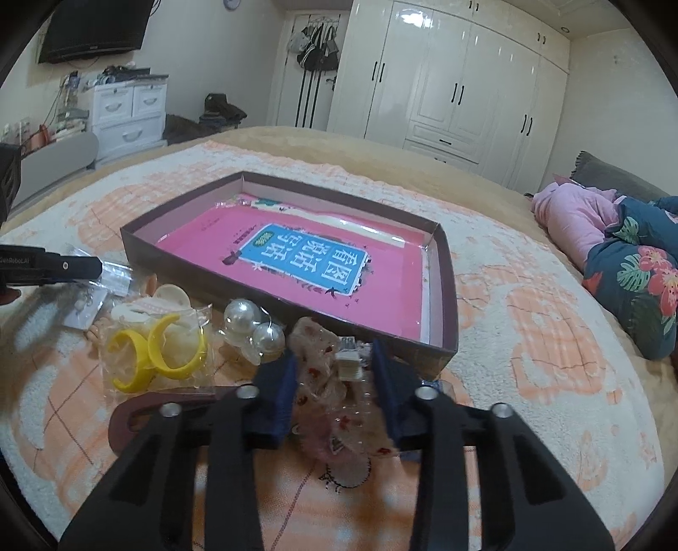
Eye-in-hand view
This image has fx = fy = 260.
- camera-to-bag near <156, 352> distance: 11 cm
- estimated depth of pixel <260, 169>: 49 cm
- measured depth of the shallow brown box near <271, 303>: 16 cm
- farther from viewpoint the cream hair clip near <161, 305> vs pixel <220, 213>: pixel <220, 213>
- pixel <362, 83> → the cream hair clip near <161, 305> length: 273 cm
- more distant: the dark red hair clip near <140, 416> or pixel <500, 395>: pixel <500, 395>
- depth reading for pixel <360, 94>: 210 cm
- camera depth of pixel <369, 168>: 69 cm
